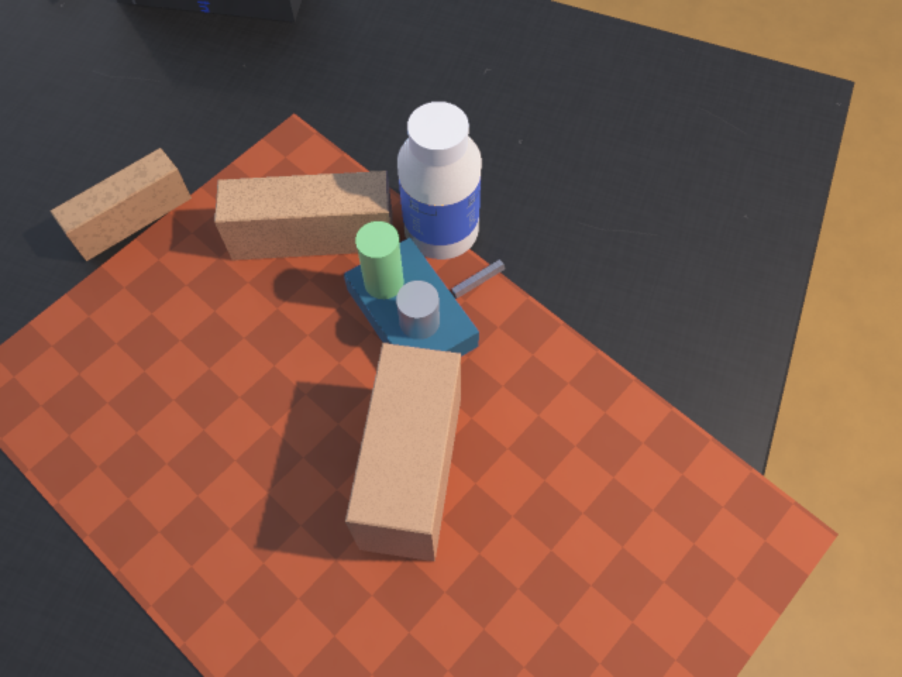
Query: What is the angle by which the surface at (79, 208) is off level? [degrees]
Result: 0
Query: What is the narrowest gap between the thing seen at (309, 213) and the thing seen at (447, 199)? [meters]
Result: 0.007
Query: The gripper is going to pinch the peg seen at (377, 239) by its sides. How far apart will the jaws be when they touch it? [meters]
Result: 0.021
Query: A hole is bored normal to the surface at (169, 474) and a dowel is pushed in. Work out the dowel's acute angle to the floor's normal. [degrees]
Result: 0
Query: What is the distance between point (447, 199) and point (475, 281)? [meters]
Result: 0.058
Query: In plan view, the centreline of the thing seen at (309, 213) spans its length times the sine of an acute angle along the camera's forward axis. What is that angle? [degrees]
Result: 4
